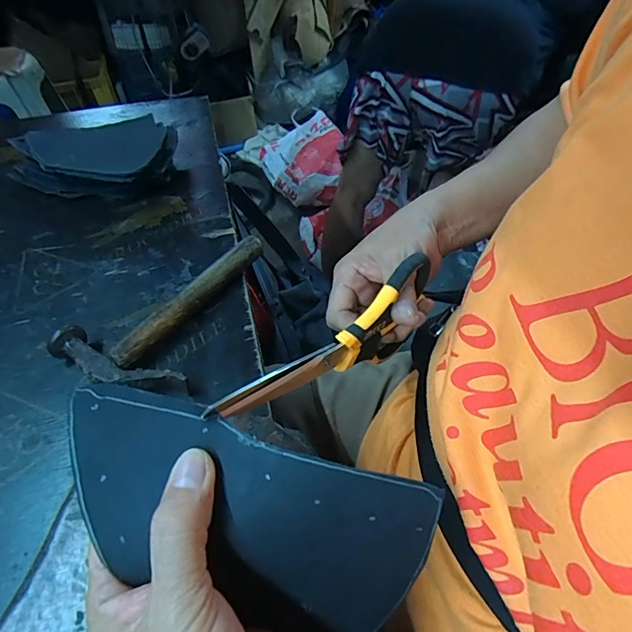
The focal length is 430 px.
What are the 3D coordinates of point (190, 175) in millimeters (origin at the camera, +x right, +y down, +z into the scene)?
(-152, -169, 515)

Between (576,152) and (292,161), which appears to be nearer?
(576,152)

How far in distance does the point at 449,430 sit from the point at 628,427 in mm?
88

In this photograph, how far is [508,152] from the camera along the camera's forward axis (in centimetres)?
36.0

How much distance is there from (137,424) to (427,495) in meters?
0.129

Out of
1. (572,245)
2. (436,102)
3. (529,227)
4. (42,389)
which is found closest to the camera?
(572,245)

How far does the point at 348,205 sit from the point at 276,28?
3.096 feet

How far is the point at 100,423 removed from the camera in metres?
0.186

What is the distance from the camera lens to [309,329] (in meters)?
0.935

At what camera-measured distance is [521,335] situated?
19.6cm

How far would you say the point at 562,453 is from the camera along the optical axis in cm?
15.5

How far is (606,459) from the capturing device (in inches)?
5.54

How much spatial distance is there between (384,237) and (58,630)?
0.990ft

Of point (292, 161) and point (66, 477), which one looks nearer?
point (66, 477)

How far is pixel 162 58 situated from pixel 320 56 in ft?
2.289

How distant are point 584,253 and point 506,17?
85.9 centimetres

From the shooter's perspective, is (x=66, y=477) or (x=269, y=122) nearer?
(x=66, y=477)

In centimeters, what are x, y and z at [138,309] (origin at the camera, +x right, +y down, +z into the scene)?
(-15.8, -0.5, 38.0)

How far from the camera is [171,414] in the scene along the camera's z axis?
19.0cm

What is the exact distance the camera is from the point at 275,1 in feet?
5.058

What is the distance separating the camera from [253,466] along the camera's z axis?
18.2cm

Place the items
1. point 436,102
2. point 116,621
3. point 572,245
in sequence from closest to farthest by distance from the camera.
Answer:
point 116,621, point 572,245, point 436,102

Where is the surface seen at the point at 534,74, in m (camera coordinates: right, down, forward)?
(0.440, -0.486, 0.861)
